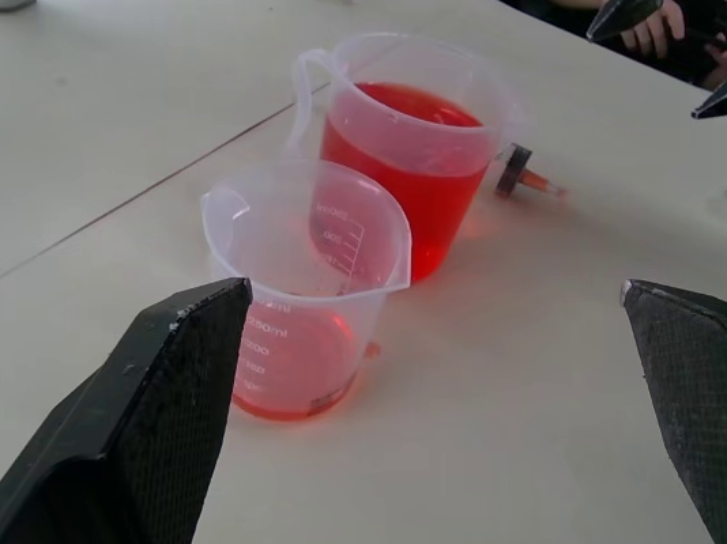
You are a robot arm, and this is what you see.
Find the depth of the spot at [326, 18]. Use centimeters. Just the number.
53.5

Could you estimate how far the spot at [704, 316] is from the camera, in centimeters? Just the number.
7.4

How far is the spot at [504, 181] from where the picture was taken, in centimeters? Just the number.
37.0

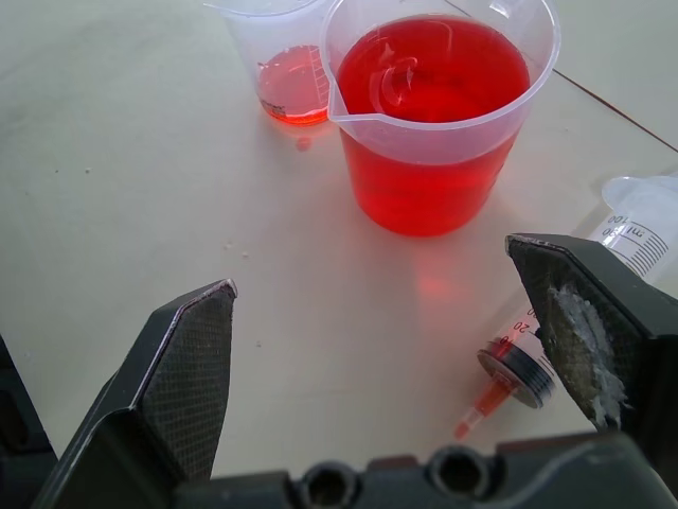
Find the depth of the spot at [216, 329]. Use centimeters. Just the number.
8.8

Could you estimate how far the spot at [524, 424] is from the camera, in centimeters? Just the number.
17.9

How far is the spot at [40, 389] from where the picture was taken, in centimeters? Just the number.
21.4

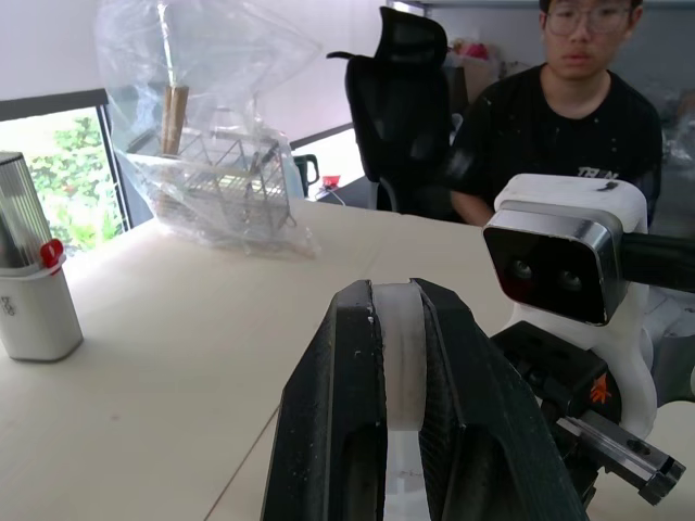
Find the depth of the spot at [581, 39]. Use centimeters. Just the number.
81.3

Could you estimate how far the spot at [483, 115] is from the camera, in centimeters? Just the number.
94.7

How far is the spot at [38, 348] from where the picture was taken, in centimeters? Just the number.
39.6

